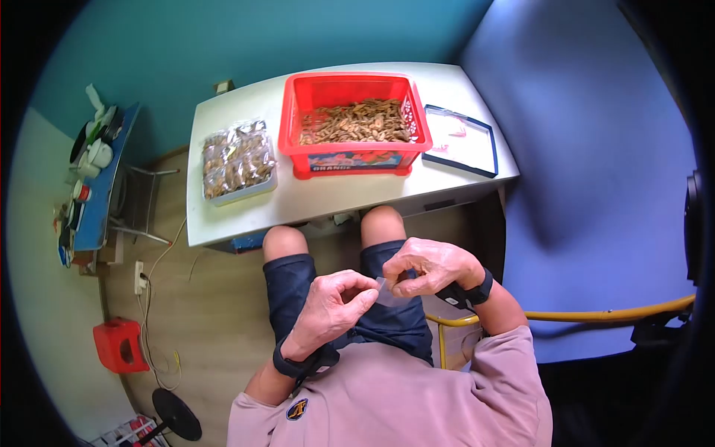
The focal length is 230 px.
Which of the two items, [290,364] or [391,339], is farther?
[391,339]

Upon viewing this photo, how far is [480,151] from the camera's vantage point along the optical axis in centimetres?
54.0

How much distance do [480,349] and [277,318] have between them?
41.0 centimetres

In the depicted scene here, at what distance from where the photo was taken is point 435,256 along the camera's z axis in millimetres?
271

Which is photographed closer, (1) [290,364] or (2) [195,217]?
(1) [290,364]

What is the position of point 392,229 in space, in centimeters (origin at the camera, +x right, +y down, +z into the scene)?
(8.2, 0.3, 47.2)

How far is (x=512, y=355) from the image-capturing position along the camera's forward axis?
0.768 ft

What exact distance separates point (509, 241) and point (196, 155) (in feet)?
3.067

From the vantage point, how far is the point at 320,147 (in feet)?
1.369

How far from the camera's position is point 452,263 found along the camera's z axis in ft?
0.878

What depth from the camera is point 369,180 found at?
1.672ft

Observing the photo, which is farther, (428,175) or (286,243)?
(428,175)

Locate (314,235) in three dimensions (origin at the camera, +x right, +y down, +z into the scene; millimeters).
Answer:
(-133, 27, 772)

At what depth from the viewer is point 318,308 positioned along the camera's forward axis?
0.262 m

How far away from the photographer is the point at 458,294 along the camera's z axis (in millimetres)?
328

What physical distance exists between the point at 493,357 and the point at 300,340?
0.284 metres

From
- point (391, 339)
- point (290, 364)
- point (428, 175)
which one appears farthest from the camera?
point (428, 175)

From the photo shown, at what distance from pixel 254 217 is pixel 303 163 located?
6.50 inches

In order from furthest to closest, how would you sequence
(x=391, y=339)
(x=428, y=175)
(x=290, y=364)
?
(x=428, y=175) → (x=391, y=339) → (x=290, y=364)

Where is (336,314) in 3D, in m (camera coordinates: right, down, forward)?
(-0.021, 0.102, 0.255)

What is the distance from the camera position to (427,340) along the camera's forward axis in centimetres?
46.3

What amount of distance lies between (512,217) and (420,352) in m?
0.475

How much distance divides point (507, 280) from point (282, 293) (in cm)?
63.4
